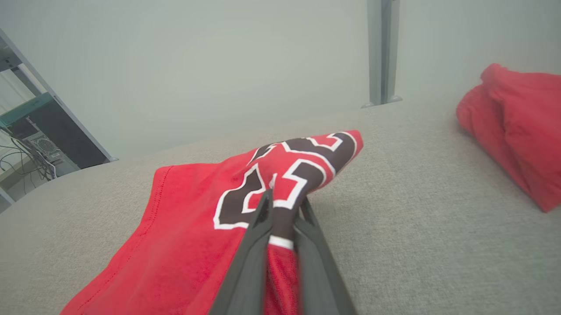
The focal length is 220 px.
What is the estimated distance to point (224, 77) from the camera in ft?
1.977

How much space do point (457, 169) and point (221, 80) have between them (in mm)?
590

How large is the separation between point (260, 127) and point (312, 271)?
65.8cm

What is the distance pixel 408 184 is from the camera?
0.202 m

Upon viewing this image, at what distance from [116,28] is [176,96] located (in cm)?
21.0

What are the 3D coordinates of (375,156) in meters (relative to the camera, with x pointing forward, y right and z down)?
(0.243, 0.108, -0.021)

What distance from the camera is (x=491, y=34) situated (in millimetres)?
480

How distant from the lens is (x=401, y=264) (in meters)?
0.153

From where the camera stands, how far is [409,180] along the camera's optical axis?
205 millimetres

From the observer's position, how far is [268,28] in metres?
0.520

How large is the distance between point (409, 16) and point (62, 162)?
1.714 meters

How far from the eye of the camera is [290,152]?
10.8cm

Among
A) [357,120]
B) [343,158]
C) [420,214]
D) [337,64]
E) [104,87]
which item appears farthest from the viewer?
[104,87]

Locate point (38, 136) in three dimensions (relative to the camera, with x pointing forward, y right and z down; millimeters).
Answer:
(1088, -1283, -208)

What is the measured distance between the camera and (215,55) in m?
0.568

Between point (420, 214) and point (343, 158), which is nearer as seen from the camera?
point (343, 158)

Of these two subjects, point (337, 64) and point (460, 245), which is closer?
point (460, 245)

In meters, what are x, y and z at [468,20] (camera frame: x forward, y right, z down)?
(0.471, 0.433, -0.357)

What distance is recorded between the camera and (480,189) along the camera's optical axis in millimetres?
180

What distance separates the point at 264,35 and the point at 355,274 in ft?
1.870

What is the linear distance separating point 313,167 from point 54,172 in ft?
5.345

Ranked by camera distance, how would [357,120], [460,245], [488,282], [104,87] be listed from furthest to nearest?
1. [104,87]
2. [357,120]
3. [460,245]
4. [488,282]

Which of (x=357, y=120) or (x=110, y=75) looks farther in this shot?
(x=110, y=75)
